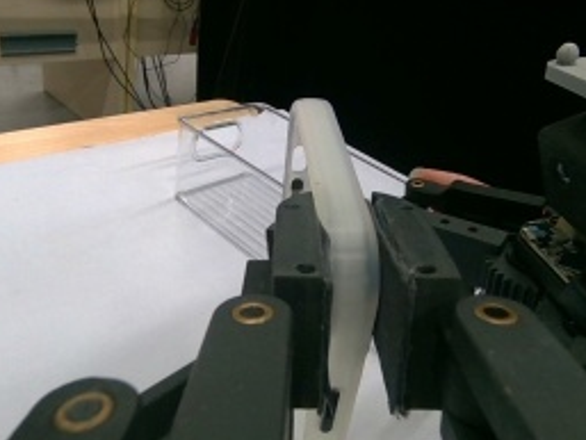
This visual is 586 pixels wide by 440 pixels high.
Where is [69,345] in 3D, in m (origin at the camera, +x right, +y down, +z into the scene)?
(-0.126, 0.071, 0.280)

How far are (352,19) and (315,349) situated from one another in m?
1.38

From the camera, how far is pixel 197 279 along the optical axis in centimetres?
34.8

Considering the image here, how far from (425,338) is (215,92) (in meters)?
1.54

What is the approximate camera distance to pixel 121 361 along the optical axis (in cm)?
27.8

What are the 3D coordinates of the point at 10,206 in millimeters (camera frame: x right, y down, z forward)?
(-215, -10, 375)

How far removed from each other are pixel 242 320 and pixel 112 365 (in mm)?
235

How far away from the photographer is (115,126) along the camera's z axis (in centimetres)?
56.0

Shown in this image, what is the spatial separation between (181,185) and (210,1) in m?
1.15

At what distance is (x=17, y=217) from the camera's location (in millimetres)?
365

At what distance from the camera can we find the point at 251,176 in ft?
1.23

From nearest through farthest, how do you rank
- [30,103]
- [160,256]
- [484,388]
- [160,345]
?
[484,388] < [160,345] < [160,256] < [30,103]

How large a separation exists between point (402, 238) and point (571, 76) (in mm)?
82

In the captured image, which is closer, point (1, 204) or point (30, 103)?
point (1, 204)

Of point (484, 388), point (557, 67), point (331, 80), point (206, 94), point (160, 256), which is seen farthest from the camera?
point (206, 94)

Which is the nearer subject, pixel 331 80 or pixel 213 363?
pixel 213 363

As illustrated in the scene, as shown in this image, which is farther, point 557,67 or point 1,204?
point 1,204

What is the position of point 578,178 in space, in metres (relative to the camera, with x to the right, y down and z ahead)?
(0.080, -0.012, 0.137)

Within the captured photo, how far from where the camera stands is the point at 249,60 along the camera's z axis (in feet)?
4.84

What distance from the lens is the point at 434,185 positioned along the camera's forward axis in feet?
0.66

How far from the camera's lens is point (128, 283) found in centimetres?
33.1

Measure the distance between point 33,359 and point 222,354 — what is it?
0.25 meters

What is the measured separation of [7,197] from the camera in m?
0.38
